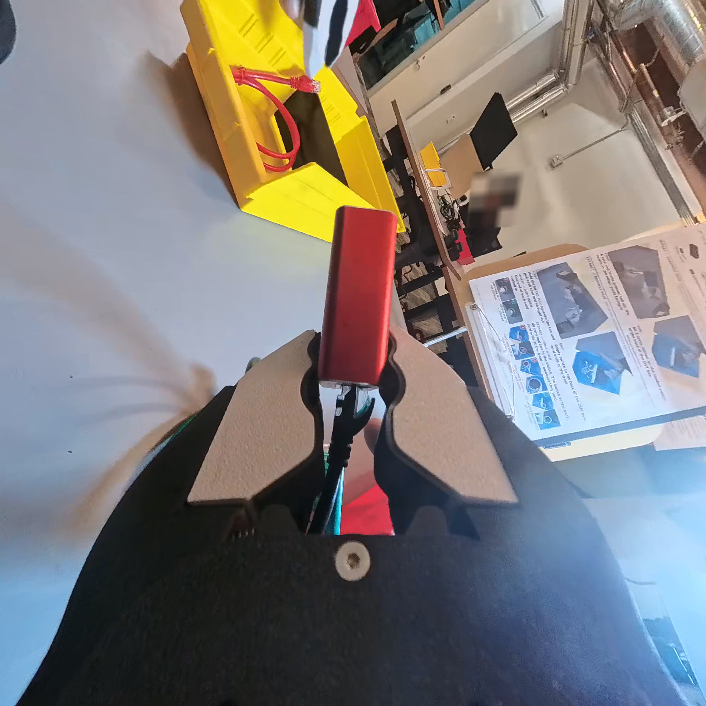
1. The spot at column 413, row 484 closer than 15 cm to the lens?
Yep
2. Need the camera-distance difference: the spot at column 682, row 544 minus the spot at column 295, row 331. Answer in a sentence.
Seen from the camera, the spot at column 682, row 544 lies further off than the spot at column 295, row 331 by about 14.5 cm.
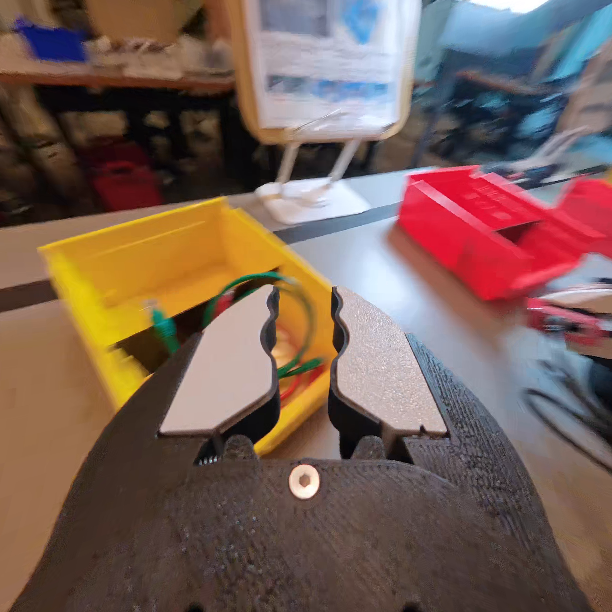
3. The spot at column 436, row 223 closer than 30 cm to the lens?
Nope
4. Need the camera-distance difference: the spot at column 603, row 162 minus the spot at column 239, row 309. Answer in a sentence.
Seen from the camera, the spot at column 603, row 162 lies further off than the spot at column 239, row 309 by about 116.6 cm.
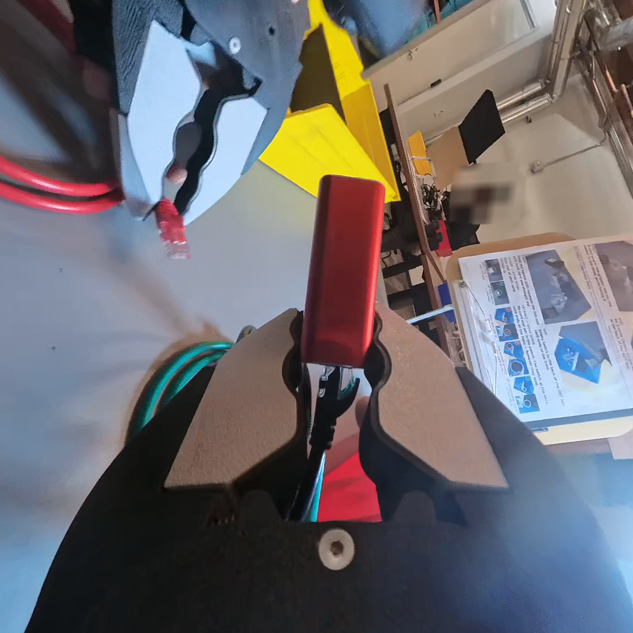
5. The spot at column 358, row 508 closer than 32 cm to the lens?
Yep
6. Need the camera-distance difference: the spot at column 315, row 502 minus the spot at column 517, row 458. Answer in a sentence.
Seen from the camera, the spot at column 315, row 502 lies further off than the spot at column 517, row 458 by about 5.7 cm.
